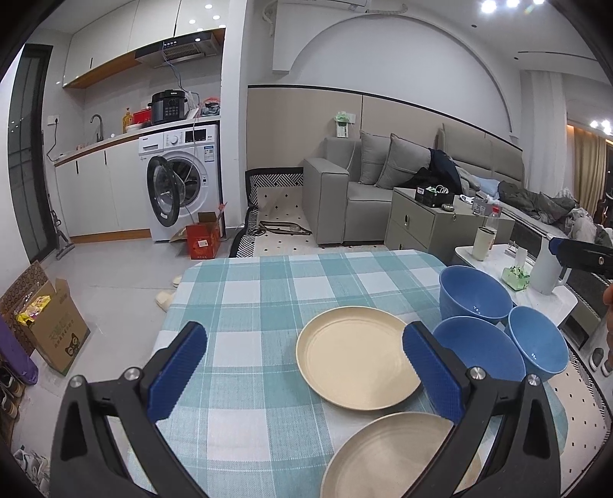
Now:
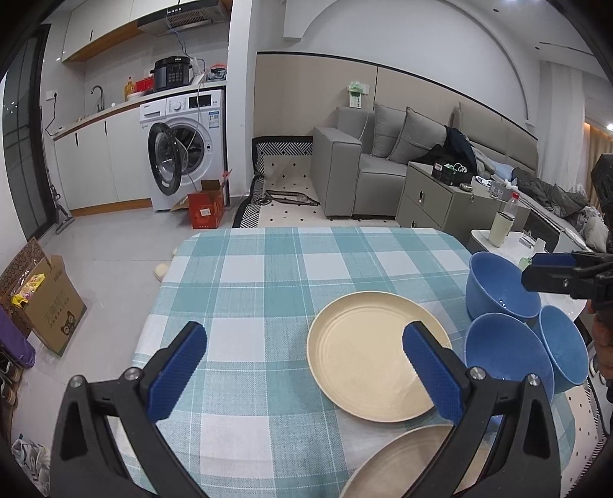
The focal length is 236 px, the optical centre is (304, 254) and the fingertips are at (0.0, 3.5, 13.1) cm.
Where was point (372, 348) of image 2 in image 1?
[353, 352]
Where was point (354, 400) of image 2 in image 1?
[339, 393]
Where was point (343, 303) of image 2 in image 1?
[328, 316]
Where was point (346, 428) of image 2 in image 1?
[332, 417]
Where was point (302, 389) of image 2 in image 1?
[294, 386]
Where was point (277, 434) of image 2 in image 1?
[273, 423]
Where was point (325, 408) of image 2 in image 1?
[313, 402]
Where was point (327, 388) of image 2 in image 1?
[315, 385]
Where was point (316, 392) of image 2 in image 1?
[305, 389]
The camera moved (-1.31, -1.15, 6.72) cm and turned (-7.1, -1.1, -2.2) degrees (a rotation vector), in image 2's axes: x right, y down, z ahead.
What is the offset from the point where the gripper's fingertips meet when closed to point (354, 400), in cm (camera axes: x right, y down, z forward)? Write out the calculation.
Same point in image 1: (339, 393)
Lens distortion: large, but it has little effect on this depth
Without the rotation = (339, 393) rotated by (7.1, 1.1, 2.2) degrees = (337, 358)
Disparity in y = 358 − 400 = -42 px
Pixels from centre = 358 − 254 = 104 px
Depth = (focal length × move down − pixels from centre × move ahead) / disparity = (236 × (-1.15) − 104 × 6.72) / (-42) = (-271.4 − 698.88) / (-42) = -970.28 / (-42) = 23.1 cm
Right of the camera ≈ 5.8 cm
Down from the camera ≈ 16.9 cm
From the fingertips = (right, down, depth) − fingertips = (5.8, 16.9, 23.1) − (0.0, 3.5, 13.1) = (5.8, 13.4, 10.0) cm
Between the fingers? no
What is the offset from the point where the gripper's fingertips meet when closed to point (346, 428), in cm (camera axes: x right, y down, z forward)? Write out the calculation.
Same point in image 1: (332, 417)
Lens distortion: too large to triangulate
Depth ≈ 20.2 cm
Right of the camera ≈ 4.6 cm
Down from the camera ≈ 18.9 cm
From the fingertips = (right, down, depth) − fingertips = (4.6, 18.9, 20.2) − (0.0, 3.5, 13.1) = (4.6, 15.4, 7.1) cm
Between the fingers? no
